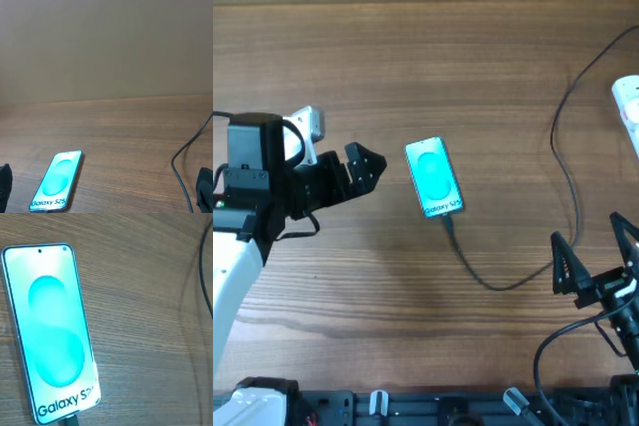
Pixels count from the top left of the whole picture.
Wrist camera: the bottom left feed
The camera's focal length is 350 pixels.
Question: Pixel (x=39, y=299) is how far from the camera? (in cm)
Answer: approximately 28.1 cm

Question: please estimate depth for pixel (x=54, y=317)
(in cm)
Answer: approximately 28.9 cm

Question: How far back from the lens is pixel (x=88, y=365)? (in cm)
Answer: approximately 30.9 cm

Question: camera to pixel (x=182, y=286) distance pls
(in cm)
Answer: approximately 43.6 cm

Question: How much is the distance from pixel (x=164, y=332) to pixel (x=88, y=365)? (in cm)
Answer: approximately 12.7 cm

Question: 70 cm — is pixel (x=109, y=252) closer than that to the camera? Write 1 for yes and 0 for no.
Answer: 1

